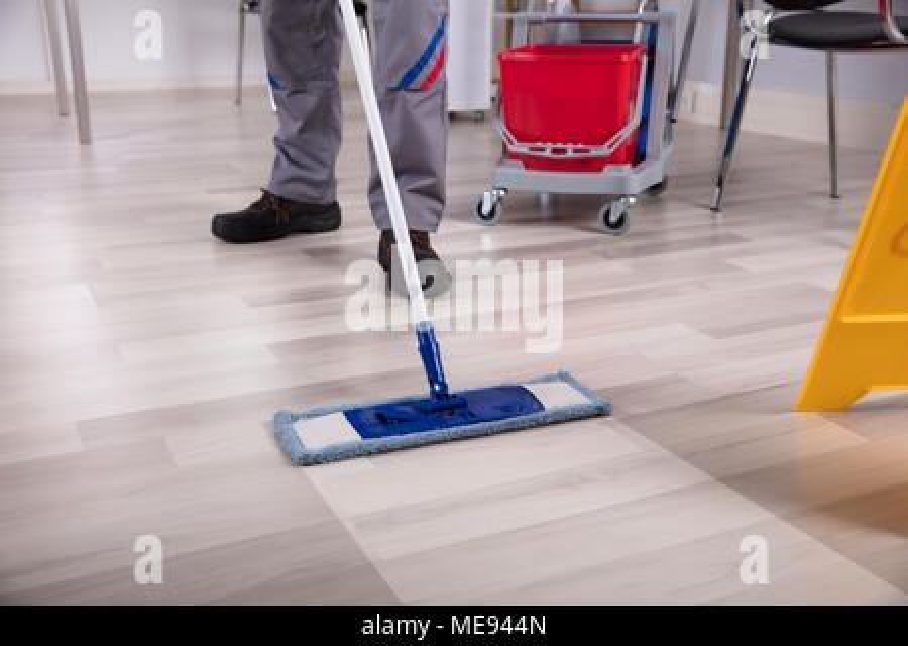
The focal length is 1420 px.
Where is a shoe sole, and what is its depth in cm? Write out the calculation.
Pixel: (295, 227)
Edges: (212, 235), (339, 221)
Size in pixels = sqrt((339 - 212)**2 + (235 - 221)**2) = 128 px
Actual size ~ 27.4 cm
Distance from the camera = focal length * actual size / size in pixels = 1420 * 27.4 / 128 = 304.0 cm
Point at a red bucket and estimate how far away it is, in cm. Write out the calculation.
Pixel: (572, 99)
Edges: (503, 99), (636, 97)
Size in pixels = sqrt((636 - 503)**2 + (99 - 97)**2) = 133 px
Actual size ~ 28.6 cm
Distance from the camera = focal length * actual size / size in pixels = 1420 * 28.6 / 133 = 305.4 cm
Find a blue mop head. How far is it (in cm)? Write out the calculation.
Pixel: (432, 420)
Edges: (279, 441), (606, 400)
Size in pixels = sqrt((606 - 279)**2 + (441 - 400)**2) = 330 px
Actual size ~ 49.5 cm
Distance from the camera = focal length * actual size / size in pixels = 1420 * 49.5 / 330 = 213.0 cm
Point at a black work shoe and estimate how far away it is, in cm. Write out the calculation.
Pixel: (275, 221)
Edges: (212, 227), (339, 212)
Size in pixels = sqrt((339 - 212)**2 + (227 - 212)**2) = 128 px
Actual size ~ 26.8 cm
Distance from the camera = focal length * actual size / size in pixels = 1420 * 26.8 / 128 = 297.3 cm
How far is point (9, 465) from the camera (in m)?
2.064
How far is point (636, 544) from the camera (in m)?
1.923
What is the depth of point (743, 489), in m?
2.023
